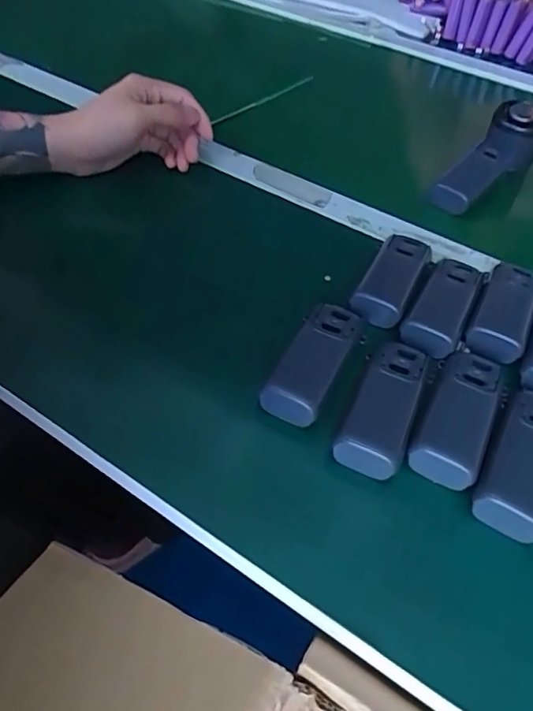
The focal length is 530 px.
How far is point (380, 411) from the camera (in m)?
0.33
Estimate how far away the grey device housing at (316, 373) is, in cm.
36.5
